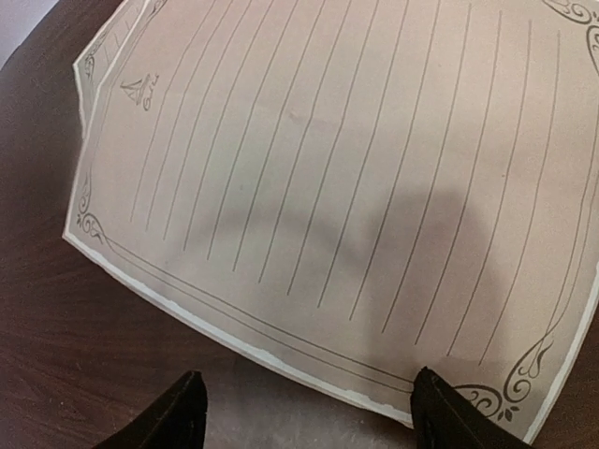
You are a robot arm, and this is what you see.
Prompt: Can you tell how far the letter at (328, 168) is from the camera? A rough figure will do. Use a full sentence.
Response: The letter at (328, 168) lies at roughly 11 centimetres from the camera.

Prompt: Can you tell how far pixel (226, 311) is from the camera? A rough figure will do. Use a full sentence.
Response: Pixel (226, 311) lies at roughly 12 centimetres from the camera.

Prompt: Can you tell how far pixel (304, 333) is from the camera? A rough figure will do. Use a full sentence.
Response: Pixel (304, 333) lies at roughly 11 centimetres from the camera.

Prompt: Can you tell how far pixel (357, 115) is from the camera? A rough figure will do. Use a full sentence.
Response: Pixel (357, 115) lies at roughly 11 centimetres from the camera.

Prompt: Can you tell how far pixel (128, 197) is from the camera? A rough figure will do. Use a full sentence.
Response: Pixel (128, 197) lies at roughly 14 centimetres from the camera.

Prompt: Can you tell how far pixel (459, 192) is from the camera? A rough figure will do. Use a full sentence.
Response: Pixel (459, 192) lies at roughly 10 centimetres from the camera.

